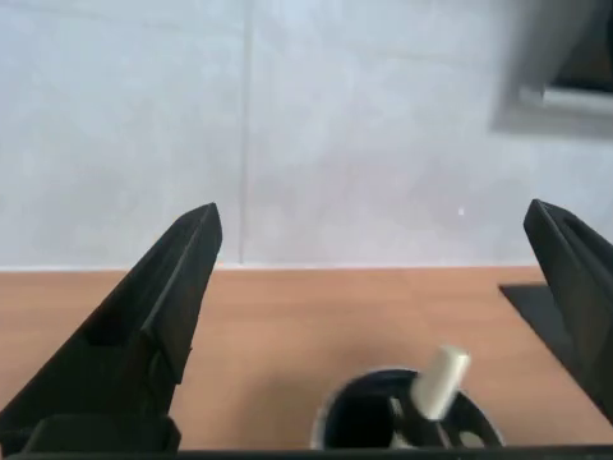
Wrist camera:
**Question:** Depth check: which is nearer the camera, pixel [443, 303] or pixel [516, 266]?
**Answer:** Pixel [443, 303], it seems.

**Question:** Quick one: depth of pixel [388, 219]?
**Answer:** Its depth is about 33.0 inches.

**Question:** what is distance of pixel [533, 105] to the camera
**Answer:** Looks like 29.1 inches.

**Question:** How far from the camera would you say pixel [505, 74] is?
**Answer:** Roughly 27.8 inches from the viewpoint.

**Question:** how far away is pixel [565, 348] from the camera in this shot
**Answer:** It's roughly 28.4 inches from the lens.

